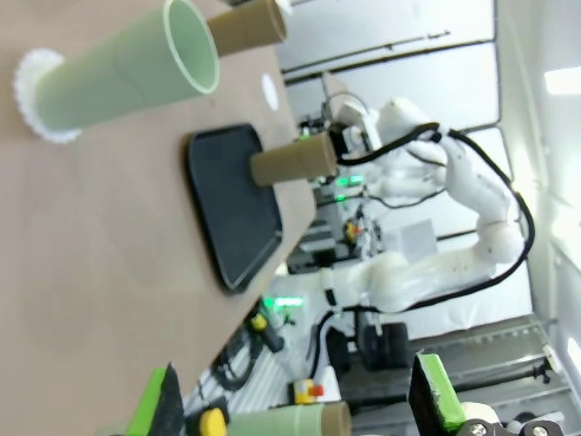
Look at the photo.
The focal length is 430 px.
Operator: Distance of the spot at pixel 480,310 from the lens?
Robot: 14.3 ft
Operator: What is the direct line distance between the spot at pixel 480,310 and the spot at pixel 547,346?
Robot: 2.9 ft
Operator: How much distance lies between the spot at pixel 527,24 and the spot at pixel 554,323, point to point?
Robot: 10.3 ft
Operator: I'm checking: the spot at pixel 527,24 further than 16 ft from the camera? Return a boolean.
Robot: false
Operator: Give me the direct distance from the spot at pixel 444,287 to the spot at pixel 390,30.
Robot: 11.0 ft
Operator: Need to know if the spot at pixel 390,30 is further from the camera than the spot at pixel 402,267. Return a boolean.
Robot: true
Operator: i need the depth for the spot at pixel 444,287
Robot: 3.5 ft
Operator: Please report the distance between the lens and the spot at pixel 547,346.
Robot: 12.8 ft
